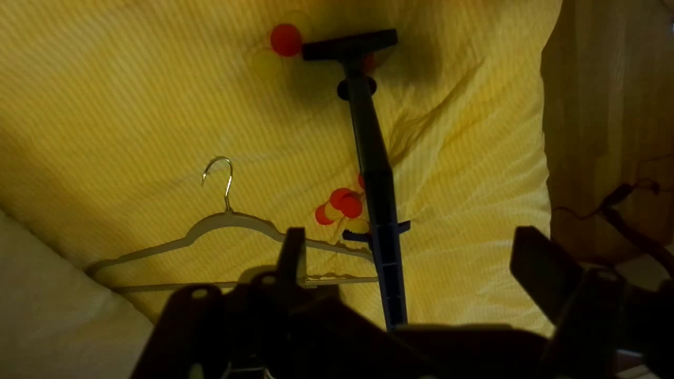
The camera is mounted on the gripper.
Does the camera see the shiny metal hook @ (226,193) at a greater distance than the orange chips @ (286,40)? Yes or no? Yes.
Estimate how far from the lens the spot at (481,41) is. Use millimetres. Approximately 380 mm.
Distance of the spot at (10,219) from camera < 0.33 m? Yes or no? No.
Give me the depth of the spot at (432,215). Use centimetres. Approximately 53.0 cm.
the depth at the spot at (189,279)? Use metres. Approximately 0.567 m.
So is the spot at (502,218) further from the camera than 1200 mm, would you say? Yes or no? No.
